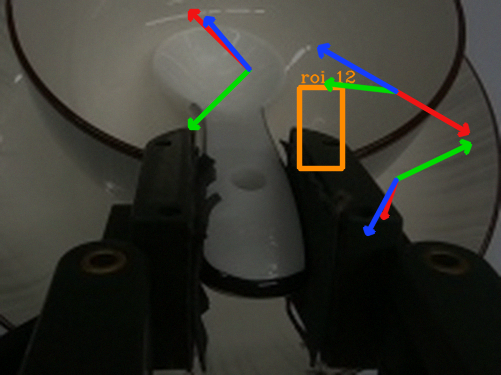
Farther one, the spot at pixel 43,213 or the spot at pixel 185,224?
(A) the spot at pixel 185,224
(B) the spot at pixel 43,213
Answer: B
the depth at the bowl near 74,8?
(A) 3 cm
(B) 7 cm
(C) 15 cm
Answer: C
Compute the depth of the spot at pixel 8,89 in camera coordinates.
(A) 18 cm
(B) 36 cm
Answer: A
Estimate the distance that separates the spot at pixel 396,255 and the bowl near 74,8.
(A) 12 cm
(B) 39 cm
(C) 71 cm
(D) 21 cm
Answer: A
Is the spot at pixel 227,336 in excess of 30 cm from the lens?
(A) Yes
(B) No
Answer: B
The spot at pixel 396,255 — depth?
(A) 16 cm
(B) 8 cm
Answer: B
